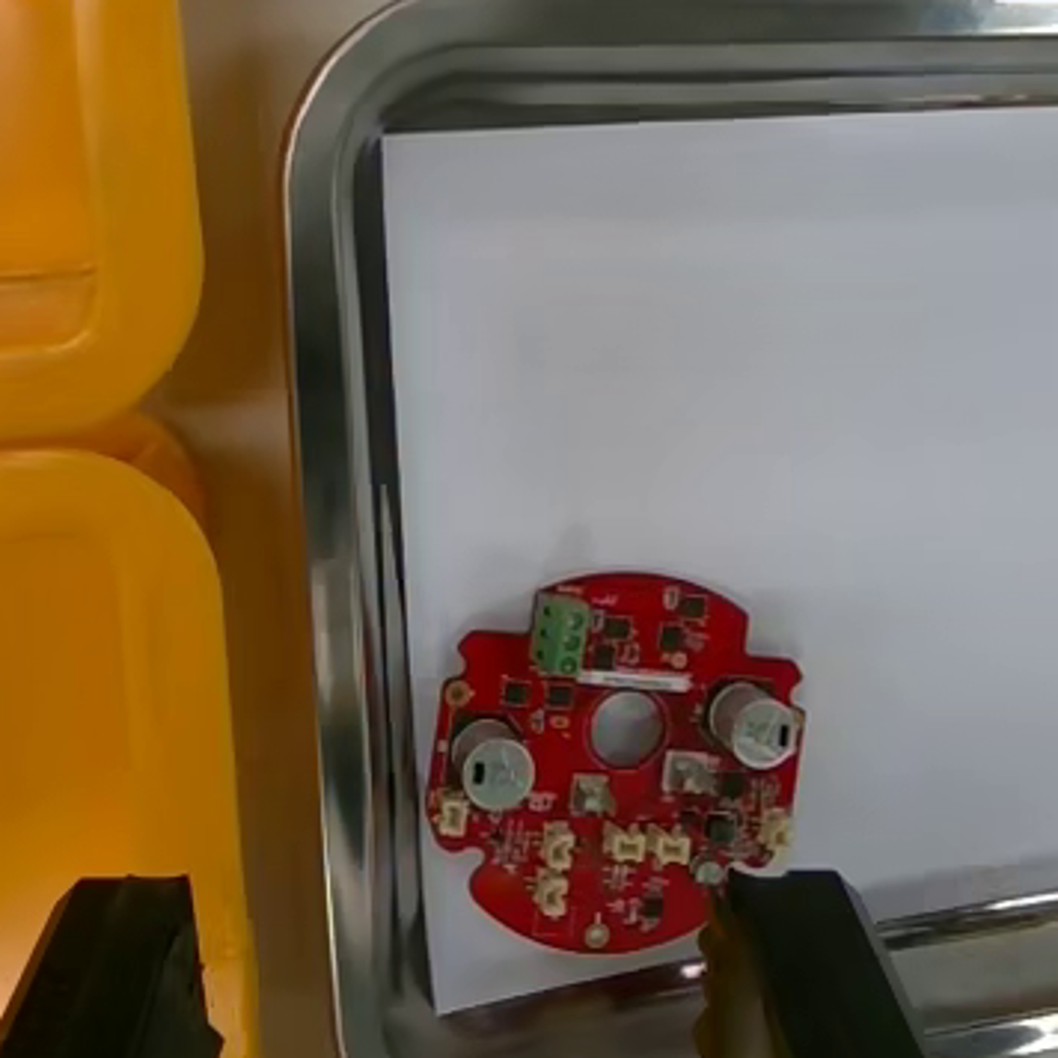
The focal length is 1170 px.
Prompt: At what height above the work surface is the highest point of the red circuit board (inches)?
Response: 1.0 inches

